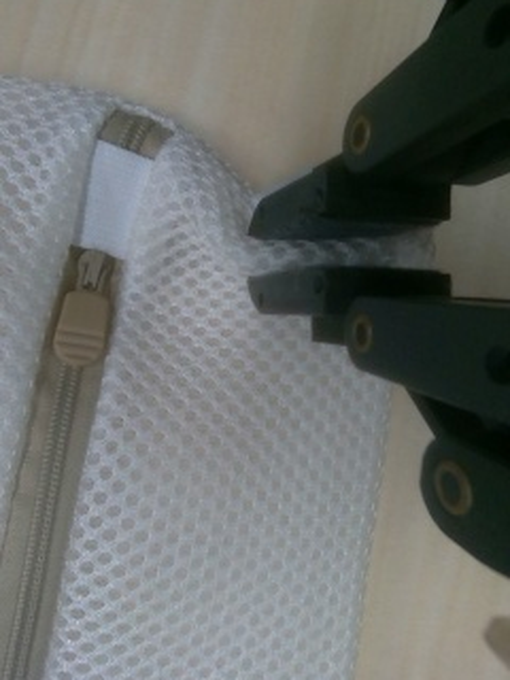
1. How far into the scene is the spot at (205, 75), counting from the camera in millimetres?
Around 110 millimeters.
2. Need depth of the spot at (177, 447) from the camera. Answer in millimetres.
Around 95 millimeters.
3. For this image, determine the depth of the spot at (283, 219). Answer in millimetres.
Around 81 millimeters.
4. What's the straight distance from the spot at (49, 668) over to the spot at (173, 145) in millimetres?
Around 107 millimeters.
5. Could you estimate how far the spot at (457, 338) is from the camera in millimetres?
Around 52 millimeters.
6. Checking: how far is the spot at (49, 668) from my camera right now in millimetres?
Around 97 millimeters.
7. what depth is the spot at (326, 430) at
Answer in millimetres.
Around 100 millimeters.
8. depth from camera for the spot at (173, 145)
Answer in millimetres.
Around 89 millimeters.
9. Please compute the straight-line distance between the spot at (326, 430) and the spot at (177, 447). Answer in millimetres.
Around 31 millimeters.
